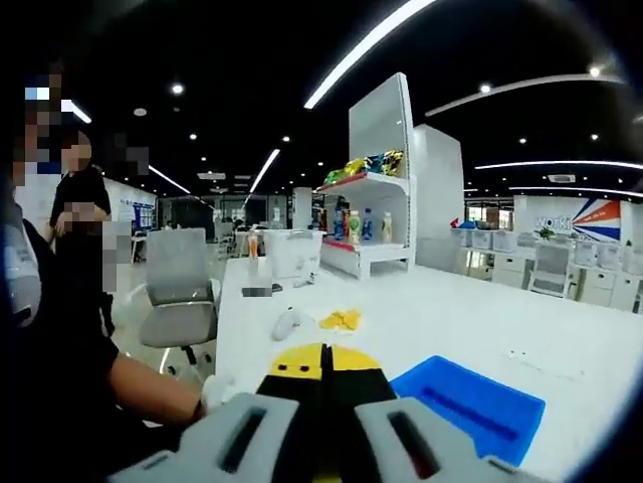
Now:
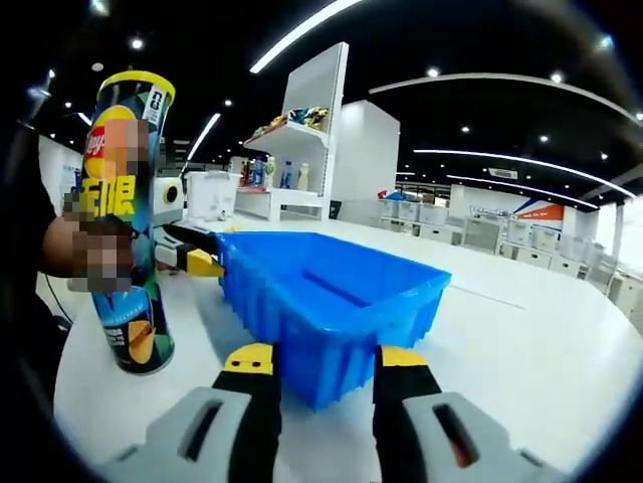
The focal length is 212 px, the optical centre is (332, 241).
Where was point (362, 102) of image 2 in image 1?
[421, 127]
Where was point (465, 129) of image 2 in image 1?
[523, 140]
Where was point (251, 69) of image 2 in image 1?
[306, 105]
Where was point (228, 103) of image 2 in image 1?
[287, 139]
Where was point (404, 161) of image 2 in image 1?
[467, 179]
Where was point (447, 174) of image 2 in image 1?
[509, 186]
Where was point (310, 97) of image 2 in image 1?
[380, 136]
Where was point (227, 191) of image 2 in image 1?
[312, 251]
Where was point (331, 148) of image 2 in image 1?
[412, 195]
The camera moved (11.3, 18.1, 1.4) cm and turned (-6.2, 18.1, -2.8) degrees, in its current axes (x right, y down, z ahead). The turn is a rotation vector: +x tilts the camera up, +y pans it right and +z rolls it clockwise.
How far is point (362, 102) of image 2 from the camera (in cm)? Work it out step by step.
In image 1: (421, 127)
Lens distortion: too large to triangulate
Depth by eye ≈ 269.4 cm
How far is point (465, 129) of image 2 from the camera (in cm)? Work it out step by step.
In image 1: (523, 140)
Lens distortion: too large to triangulate
Depth by eye ≈ 302.2 cm
